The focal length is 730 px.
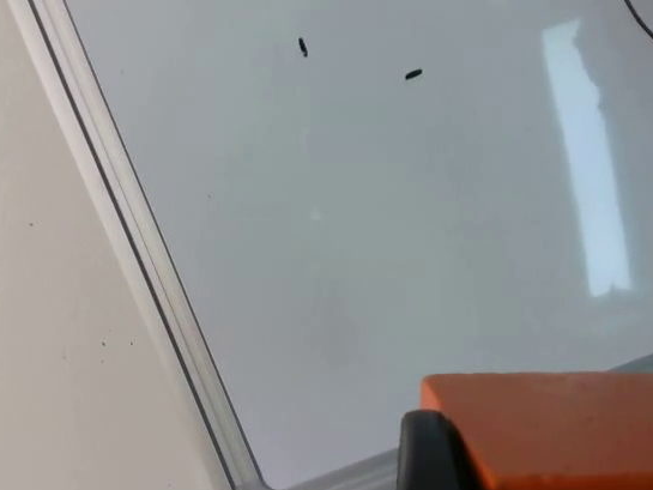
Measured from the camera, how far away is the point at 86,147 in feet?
0.844

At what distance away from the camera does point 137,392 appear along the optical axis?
0.271 metres

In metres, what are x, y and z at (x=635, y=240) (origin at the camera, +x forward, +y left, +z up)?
(0.264, -0.111, 0.002)

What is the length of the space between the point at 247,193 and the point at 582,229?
12.0 cm

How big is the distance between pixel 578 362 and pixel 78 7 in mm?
215

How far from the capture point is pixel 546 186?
26.1 cm

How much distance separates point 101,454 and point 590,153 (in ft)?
0.681

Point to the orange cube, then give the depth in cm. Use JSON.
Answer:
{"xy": [581, 443], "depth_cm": 10.3}

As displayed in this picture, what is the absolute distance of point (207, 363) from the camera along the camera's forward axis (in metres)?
0.267

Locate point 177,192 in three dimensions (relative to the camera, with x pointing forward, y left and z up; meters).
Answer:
(0.259, 0.052, 0.019)

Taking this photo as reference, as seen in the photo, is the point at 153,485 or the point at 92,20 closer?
the point at 92,20

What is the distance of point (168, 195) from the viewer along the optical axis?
259 mm

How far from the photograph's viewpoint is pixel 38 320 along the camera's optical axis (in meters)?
0.267

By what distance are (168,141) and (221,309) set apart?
6.2 cm

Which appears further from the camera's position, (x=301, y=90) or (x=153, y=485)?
(x=153, y=485)

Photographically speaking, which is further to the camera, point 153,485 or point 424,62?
point 153,485

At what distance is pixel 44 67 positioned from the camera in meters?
0.254

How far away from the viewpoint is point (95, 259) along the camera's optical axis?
0.868 feet
